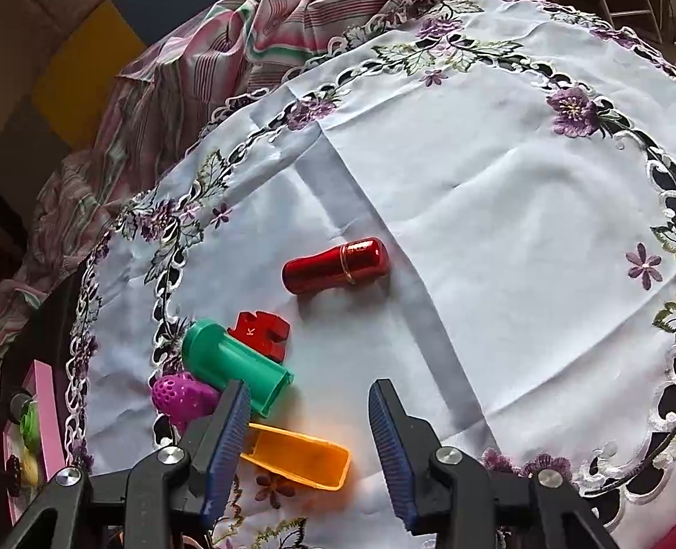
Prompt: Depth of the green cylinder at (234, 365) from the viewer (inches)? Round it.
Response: 8

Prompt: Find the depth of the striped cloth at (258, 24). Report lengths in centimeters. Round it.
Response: 42

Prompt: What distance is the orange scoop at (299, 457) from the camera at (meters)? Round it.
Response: 0.18

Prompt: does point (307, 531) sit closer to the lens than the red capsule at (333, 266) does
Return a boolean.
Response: True

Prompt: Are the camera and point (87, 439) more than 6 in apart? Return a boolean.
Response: True

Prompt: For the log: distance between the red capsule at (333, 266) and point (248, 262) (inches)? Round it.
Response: 4

